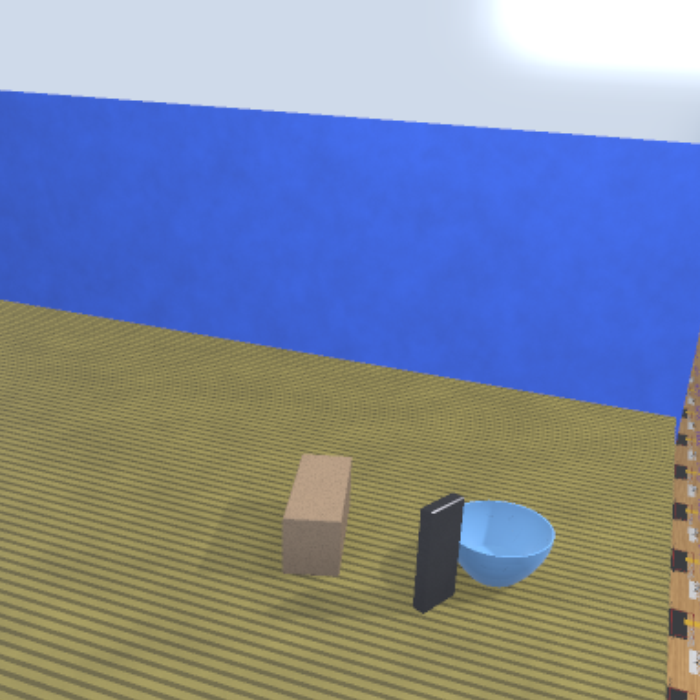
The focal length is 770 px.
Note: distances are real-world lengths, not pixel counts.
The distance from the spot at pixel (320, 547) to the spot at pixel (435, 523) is 10 cm.
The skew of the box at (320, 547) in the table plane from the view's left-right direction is 86°.
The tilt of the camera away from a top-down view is 72°.
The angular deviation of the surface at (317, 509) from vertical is 90°.
